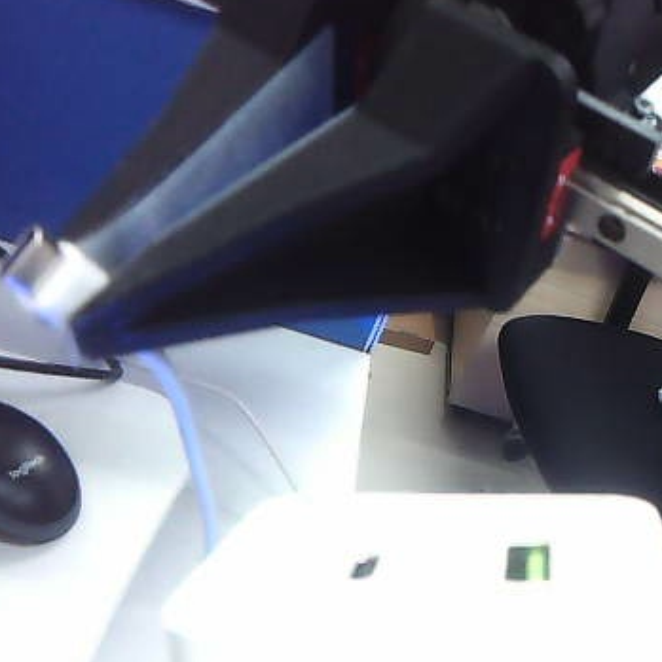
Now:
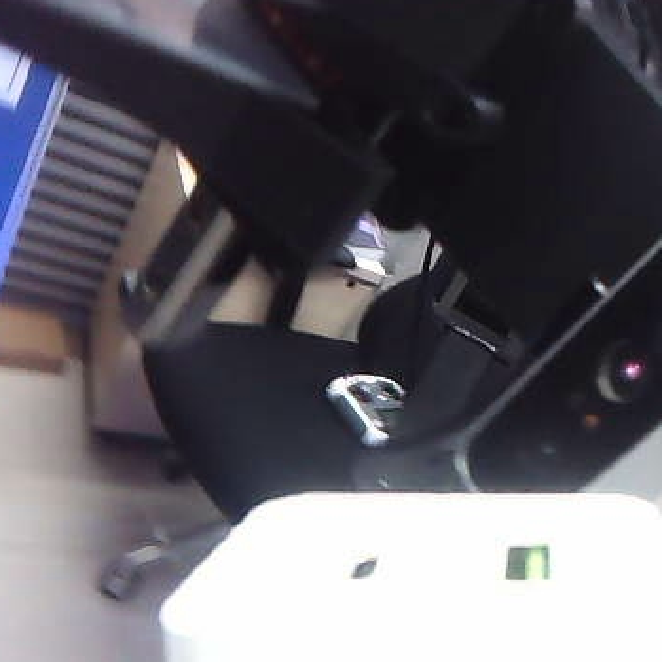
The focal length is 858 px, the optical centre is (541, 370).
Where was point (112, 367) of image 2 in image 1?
[471, 351]
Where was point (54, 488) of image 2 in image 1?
[414, 452]
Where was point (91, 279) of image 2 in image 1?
hidden
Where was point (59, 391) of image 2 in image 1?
[425, 370]
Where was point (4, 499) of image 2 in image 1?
[376, 457]
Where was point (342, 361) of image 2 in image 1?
out of view
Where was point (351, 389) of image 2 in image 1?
out of view
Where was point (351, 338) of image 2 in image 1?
out of view
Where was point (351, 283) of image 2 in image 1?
out of view
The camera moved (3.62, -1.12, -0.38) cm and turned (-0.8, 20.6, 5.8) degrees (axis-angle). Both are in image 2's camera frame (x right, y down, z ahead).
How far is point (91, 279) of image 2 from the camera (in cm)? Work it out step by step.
In image 1: hidden, so can't triangulate
Estimated depth ≈ 184.4 cm
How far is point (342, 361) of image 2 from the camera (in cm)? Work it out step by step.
In image 1: out of view, so can't triangulate
Estimated depth ≈ 165.1 cm
